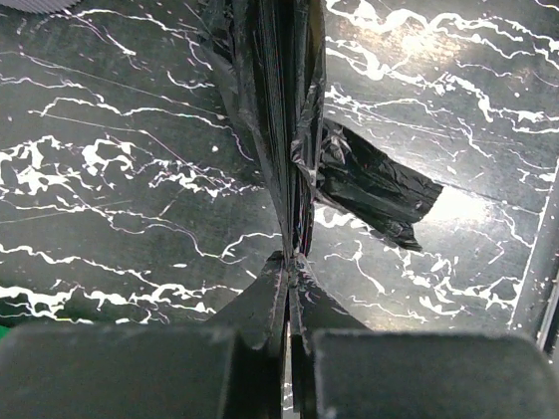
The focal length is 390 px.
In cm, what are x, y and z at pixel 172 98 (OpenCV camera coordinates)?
(-8.9, -9.3, 32.8)

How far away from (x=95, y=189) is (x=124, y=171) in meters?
0.029

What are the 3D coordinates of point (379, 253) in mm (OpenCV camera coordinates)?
(86, 38, 331)

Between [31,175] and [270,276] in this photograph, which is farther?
[31,175]

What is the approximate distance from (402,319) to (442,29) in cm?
25.3

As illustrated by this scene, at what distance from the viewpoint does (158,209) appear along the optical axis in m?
0.330

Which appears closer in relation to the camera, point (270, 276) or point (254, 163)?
point (270, 276)

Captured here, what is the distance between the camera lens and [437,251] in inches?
13.02

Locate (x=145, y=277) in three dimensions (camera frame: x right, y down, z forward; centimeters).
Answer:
(-11.3, 5.7, 33.2)

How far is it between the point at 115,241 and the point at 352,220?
0.201m

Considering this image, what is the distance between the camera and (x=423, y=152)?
0.329m

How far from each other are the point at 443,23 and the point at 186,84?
0.225 m

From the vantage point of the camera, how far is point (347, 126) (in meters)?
0.328

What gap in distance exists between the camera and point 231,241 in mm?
331

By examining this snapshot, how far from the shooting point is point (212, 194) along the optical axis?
330 mm

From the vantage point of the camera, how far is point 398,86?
327mm

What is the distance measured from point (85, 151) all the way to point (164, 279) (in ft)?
0.413

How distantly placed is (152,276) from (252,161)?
129 mm

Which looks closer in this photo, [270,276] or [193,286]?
[270,276]

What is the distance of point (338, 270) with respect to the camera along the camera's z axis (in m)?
0.331

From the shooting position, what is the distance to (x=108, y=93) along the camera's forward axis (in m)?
0.328
